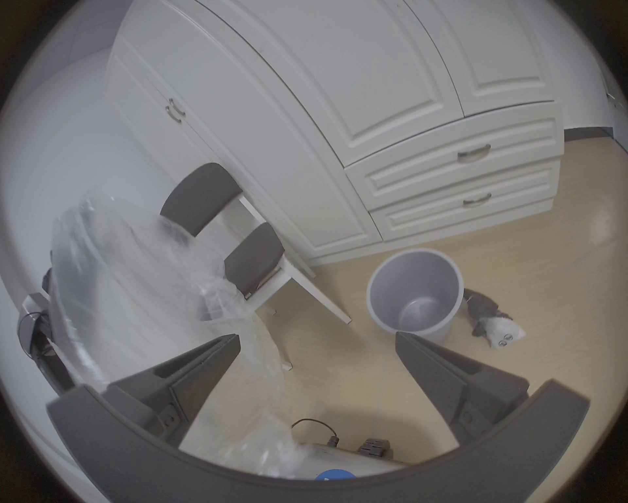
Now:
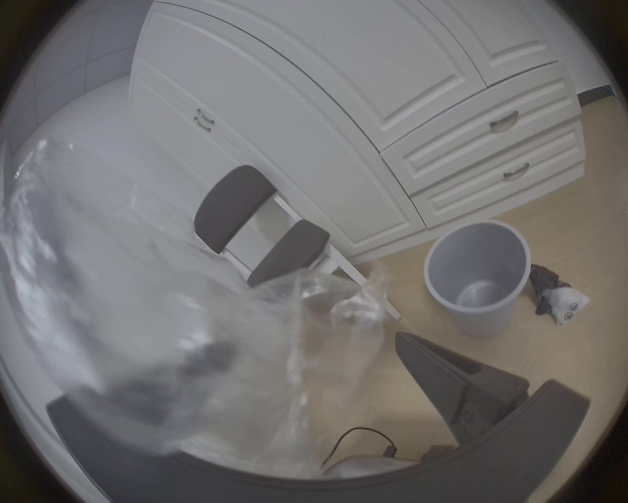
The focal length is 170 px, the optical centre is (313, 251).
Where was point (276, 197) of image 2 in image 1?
[241, 198]
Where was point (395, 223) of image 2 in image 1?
[354, 233]
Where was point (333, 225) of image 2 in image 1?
[295, 228]
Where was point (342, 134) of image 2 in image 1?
[310, 146]
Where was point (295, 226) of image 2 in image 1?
[258, 228]
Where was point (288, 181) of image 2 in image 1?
[254, 183]
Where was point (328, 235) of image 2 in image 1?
[283, 248]
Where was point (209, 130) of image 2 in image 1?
[180, 121]
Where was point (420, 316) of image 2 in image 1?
[367, 322]
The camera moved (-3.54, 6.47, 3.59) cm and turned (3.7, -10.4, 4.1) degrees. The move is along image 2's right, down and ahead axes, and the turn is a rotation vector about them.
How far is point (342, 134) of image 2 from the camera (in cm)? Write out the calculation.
Same point in image 1: (310, 146)
Lens distortion: too large to triangulate
Depth ~ 46.8 cm
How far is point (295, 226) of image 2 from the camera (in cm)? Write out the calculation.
Same point in image 1: (258, 228)
Lens distortion: small
Without the rotation = (258, 228) rotated by (-3.7, 10.4, -4.1) degrees = (290, 243)
Shift in y = 243 - 226 = 17 px
Pixels from centre = 243 - 251 = -8 px
Depth = (focal length * move down - pixels from centre * move ahead) / shift = (170 * 6.47 - (-8) * 3.59) / 17 = (1099.9 - (-28.72)) / 17 = 1128.62 / 17 = 66.4 cm
